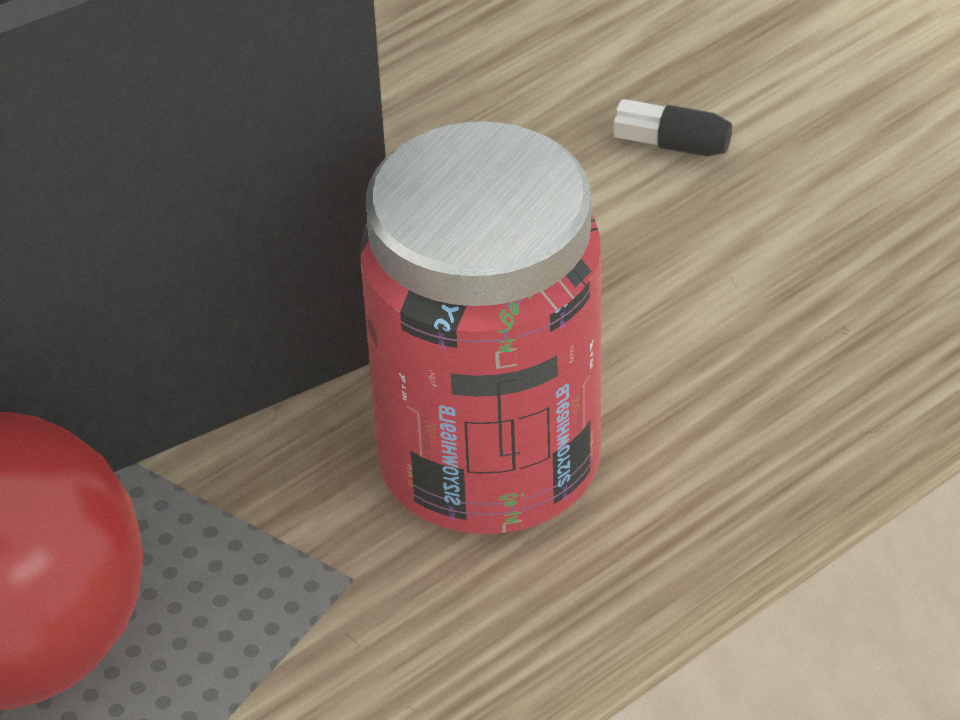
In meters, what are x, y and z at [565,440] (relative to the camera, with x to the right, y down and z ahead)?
(0.024, 0.022, 0.791)

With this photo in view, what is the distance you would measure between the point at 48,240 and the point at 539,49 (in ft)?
0.833

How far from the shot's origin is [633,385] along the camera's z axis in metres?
0.853

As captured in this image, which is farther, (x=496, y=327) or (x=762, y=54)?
(x=762, y=54)

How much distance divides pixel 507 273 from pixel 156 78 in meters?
0.106

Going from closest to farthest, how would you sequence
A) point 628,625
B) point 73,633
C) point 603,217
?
point 73,633
point 628,625
point 603,217

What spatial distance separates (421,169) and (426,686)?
14.2 centimetres

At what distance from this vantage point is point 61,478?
0.739 meters

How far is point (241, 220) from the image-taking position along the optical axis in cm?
79.3

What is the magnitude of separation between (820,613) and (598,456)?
73.6 cm

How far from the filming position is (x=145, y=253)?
78.2 cm

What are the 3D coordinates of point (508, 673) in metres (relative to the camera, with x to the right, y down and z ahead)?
(0.008, 0.086, 0.779)

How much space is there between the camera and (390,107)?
944 millimetres

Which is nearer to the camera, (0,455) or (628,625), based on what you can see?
(0,455)

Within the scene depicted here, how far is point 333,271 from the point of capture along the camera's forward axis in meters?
0.825

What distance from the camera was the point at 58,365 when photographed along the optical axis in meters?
0.793

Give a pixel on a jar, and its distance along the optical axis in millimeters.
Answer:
[483,326], 747 millimeters

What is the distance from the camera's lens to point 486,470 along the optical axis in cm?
78.7
